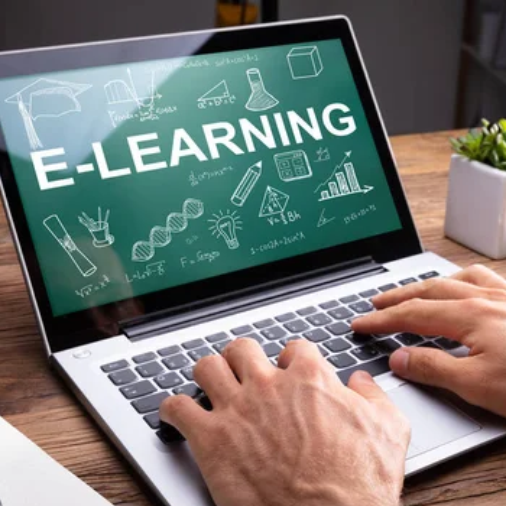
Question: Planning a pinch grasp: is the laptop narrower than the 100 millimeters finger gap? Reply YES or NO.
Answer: NO

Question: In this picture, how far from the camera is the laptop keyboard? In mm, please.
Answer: 886

